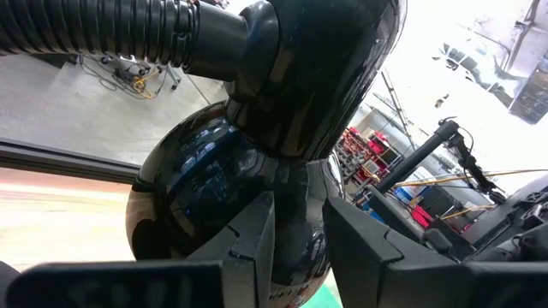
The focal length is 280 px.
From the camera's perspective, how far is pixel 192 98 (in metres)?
3.408

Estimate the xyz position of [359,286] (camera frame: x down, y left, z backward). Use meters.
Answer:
(0.035, -0.022, -0.074)

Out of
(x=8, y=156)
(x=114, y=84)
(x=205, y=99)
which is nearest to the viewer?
(x=8, y=156)

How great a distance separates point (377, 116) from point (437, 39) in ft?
4.070

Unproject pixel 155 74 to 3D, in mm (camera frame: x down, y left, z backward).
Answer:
(-975, 1425, -3252)

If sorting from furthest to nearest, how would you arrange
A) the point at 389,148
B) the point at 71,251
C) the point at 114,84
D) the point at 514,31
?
the point at 389,148 > the point at 114,84 > the point at 514,31 > the point at 71,251

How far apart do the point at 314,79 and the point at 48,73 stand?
248.3 cm

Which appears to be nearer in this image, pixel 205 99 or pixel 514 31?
pixel 514 31

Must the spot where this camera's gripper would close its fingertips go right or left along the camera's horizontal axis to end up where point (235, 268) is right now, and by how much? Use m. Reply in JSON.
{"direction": "left", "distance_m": 0.016}

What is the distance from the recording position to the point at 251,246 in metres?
0.065

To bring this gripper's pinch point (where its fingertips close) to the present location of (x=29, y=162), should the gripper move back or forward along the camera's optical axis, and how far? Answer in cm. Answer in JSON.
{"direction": "forward", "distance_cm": 16.5}

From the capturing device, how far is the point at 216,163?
0.362ft

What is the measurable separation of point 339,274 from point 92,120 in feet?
7.043

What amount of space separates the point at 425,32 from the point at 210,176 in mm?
2596

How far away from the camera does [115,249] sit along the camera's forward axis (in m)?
0.247

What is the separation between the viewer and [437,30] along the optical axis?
209.2 cm

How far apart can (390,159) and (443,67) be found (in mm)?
1134

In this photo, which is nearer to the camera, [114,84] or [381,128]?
[114,84]

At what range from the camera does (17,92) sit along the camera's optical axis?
5.167 ft

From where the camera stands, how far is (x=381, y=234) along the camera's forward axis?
72 millimetres

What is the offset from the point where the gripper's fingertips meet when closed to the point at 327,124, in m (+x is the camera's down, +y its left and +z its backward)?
(-0.032, -0.010, -0.001)

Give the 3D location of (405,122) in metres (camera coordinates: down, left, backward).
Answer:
(-0.357, -1.363, -2.914)

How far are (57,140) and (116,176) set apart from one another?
4.970ft

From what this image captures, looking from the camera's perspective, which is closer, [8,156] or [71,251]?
[71,251]

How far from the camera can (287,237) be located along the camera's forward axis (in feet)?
0.357

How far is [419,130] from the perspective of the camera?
9.300ft

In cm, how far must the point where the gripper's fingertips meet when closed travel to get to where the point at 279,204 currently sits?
0.9
